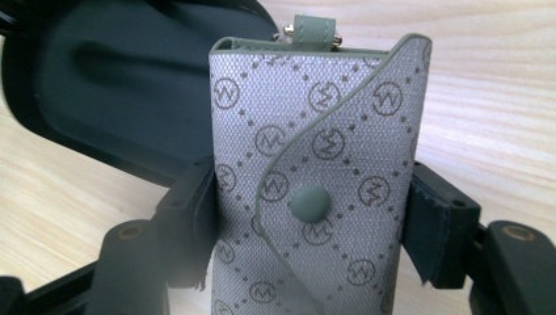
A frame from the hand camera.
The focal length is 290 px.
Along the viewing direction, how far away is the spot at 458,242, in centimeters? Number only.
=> 6.8
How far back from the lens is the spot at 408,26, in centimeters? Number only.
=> 18.8
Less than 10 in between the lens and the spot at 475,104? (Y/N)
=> Y
